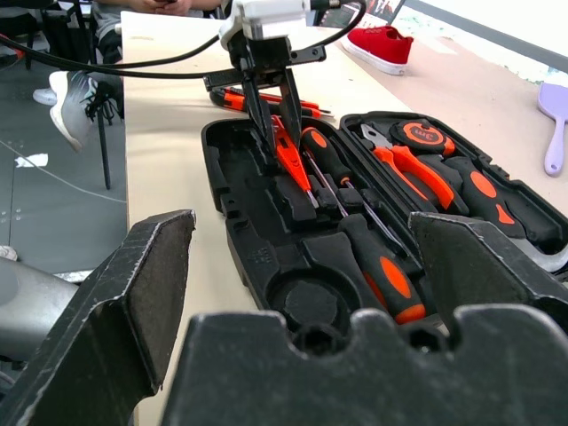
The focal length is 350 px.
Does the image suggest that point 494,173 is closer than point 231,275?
No

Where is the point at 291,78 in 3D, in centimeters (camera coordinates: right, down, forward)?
(1.1, -12.4, 32.2)

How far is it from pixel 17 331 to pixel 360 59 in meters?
0.655

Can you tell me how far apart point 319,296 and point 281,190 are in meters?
0.100

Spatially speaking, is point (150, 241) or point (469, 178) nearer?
point (150, 241)

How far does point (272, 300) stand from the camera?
21.5 cm

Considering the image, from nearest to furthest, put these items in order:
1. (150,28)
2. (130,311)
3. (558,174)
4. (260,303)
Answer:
(130,311) < (260,303) < (558,174) < (150,28)

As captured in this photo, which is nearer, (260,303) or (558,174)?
(260,303)

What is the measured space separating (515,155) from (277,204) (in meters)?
0.362

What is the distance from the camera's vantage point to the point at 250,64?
294 millimetres

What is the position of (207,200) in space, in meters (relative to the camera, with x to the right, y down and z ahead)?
(-0.061, -0.010, 0.296)

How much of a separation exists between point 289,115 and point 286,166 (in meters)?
0.053

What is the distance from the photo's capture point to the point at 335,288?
229mm

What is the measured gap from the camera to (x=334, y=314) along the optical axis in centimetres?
21.5

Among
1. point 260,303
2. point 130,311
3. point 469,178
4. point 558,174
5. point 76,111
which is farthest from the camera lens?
point 76,111

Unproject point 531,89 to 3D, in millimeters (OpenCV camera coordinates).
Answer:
(509, -249, 698)

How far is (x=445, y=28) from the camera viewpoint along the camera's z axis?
0.900 meters

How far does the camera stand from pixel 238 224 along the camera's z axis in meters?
0.246

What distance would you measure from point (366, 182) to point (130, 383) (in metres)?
0.276

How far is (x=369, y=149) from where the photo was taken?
34.8cm

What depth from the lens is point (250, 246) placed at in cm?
23.8

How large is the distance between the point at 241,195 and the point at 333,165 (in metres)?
0.090

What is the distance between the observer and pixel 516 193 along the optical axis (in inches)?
12.87
